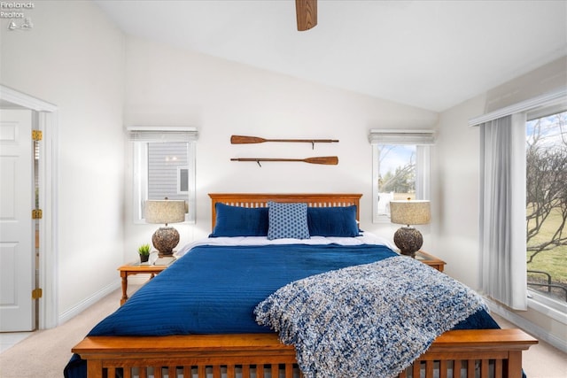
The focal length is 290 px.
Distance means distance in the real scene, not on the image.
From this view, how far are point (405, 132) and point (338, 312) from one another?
3.12 metres

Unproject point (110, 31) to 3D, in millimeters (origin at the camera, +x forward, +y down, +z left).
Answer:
(3537, -1917, 2106)

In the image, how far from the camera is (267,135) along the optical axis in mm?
3906

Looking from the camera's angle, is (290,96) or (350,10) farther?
(290,96)

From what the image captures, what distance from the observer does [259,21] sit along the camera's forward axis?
2.89m

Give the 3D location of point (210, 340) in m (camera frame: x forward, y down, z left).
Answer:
(1.35, 0.71, 0.34)

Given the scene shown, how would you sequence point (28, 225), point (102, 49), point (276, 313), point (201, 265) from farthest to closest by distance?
point (102, 49), point (28, 225), point (201, 265), point (276, 313)

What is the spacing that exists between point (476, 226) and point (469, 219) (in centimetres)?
13

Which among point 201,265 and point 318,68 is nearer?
point 201,265

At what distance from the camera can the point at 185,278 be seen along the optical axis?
1.75 meters

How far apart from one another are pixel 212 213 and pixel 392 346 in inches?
115

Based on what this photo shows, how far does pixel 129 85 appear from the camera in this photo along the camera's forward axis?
385 centimetres

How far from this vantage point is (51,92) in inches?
104

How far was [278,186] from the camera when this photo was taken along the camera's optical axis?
3920mm

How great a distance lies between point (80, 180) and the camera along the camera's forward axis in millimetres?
3035

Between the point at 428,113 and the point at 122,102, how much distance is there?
13.4 ft

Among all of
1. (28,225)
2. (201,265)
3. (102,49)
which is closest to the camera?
(201,265)

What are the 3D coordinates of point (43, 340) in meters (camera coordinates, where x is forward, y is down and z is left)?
(2.45, 1.28, 2.02)

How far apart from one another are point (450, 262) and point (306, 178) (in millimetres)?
2121

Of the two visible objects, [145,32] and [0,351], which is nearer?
[0,351]

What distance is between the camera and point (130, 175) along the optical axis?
3898 mm

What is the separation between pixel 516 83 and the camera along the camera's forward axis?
2.68 meters

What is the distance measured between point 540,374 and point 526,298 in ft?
2.41
